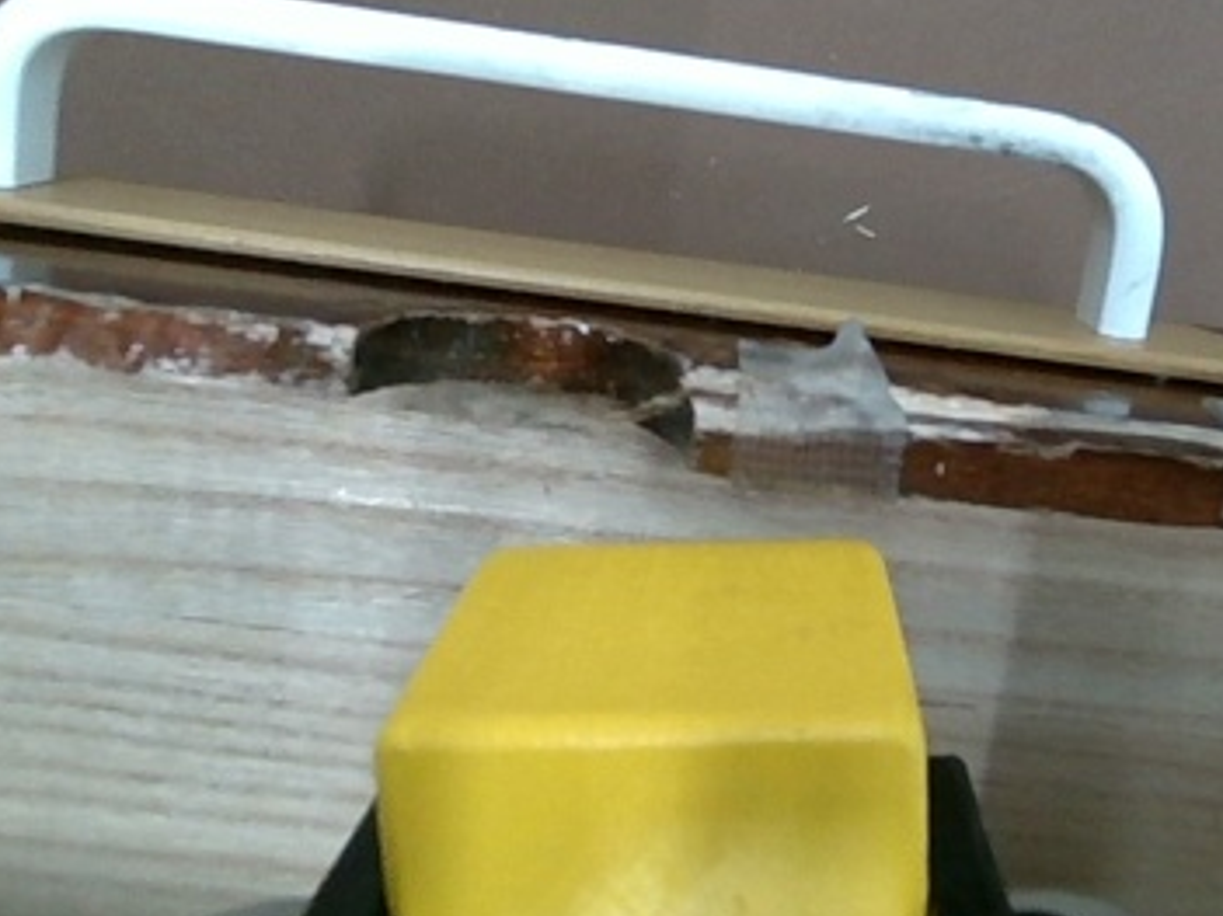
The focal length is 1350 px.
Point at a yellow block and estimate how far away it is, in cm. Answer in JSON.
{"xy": [656, 809], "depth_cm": 12.4}
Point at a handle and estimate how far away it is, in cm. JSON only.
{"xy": [12, 88], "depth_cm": 17.8}
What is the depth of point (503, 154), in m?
0.334
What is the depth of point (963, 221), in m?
0.346
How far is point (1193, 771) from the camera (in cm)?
25.1
